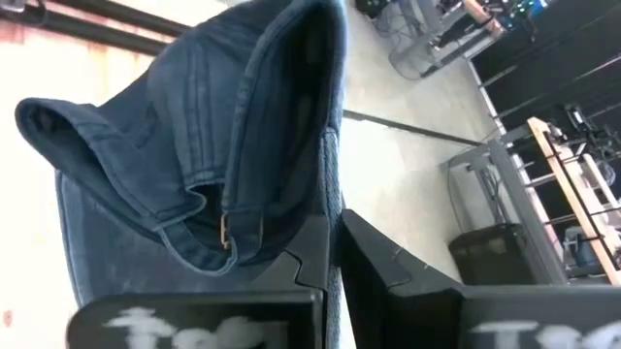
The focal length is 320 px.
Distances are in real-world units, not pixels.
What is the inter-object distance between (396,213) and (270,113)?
2187 millimetres

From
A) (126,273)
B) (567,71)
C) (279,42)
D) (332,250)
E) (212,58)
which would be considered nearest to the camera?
(332,250)

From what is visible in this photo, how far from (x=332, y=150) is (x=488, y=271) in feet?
8.369

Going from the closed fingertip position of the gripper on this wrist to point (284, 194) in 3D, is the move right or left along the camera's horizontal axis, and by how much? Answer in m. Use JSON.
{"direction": "left", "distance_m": 0.021}

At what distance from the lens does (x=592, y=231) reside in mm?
1772

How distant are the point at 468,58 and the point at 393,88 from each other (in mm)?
2116

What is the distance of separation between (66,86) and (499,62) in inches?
179.97

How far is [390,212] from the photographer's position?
85.22 inches

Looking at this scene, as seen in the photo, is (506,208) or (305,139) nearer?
(305,139)

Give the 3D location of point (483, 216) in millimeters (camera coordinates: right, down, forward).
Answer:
(1660, 414, 2973)

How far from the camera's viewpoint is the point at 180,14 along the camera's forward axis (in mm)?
590

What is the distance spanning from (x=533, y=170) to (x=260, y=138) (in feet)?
9.687

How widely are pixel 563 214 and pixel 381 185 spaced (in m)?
1.489

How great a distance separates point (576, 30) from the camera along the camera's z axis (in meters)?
3.271

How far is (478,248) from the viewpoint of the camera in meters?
2.262

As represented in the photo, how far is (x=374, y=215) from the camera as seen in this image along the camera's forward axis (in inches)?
81.05

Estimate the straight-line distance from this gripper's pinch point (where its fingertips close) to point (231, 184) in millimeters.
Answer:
51

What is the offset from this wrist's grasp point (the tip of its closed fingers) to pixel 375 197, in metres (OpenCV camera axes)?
(0.445, 0.145, 2.027)

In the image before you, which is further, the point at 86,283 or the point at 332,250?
the point at 86,283

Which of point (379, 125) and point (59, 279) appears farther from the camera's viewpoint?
point (379, 125)

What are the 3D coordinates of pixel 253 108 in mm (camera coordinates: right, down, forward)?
(-22, -26, 128)

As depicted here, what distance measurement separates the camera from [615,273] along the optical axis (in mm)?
1702

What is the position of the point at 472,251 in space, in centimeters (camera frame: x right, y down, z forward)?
(119.7, 57.6, 229.7)

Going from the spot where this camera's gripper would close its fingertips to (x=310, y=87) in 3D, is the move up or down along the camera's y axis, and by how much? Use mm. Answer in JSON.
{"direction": "up", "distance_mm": 54}

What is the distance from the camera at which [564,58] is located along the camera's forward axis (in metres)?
3.367

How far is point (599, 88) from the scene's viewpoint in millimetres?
3178

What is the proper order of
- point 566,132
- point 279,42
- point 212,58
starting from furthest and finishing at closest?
1. point 566,132
2. point 212,58
3. point 279,42
